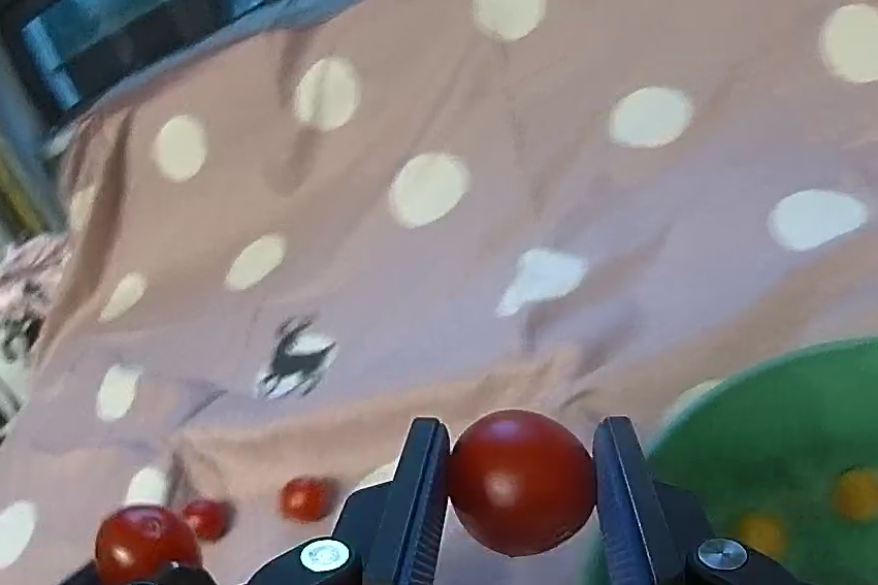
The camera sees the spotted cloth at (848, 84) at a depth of 459 millimeters.
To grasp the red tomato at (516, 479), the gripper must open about 27 millimeters.
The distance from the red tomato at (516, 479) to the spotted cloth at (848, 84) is 480 millimeters.
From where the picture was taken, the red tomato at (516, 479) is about 112 millimeters away.
